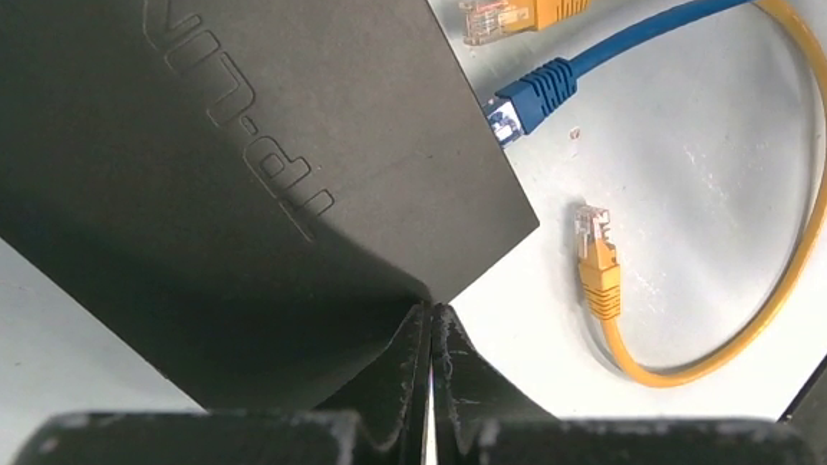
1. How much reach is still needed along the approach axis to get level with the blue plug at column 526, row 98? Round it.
About 6 cm.
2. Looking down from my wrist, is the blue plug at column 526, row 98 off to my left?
No.
